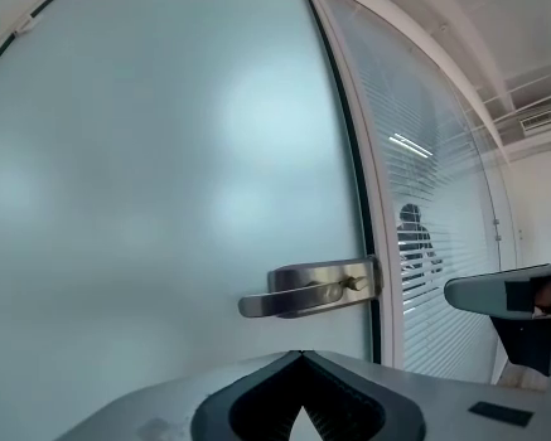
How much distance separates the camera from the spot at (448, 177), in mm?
That's 522 mm.
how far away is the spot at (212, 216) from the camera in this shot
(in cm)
Its depth is about 24.3 cm.
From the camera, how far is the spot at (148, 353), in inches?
6.7 in, roughly.
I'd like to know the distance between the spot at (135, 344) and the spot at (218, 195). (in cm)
My estimate is 21.1 cm.
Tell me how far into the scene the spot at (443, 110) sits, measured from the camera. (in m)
0.693 m from the camera.
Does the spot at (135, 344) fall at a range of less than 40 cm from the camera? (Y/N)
Y
